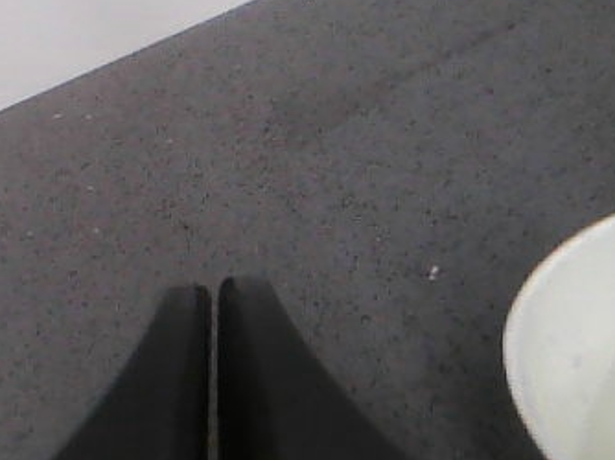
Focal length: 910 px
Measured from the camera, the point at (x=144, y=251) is 17.7 inches away.
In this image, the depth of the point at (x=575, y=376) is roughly 9.5 inches.
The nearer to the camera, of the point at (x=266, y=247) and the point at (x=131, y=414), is the point at (x=131, y=414).
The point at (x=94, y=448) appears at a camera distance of 3.1 inches.
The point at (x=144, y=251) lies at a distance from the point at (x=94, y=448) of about 14.7 inches.
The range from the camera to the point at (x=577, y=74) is 18.0 inches.
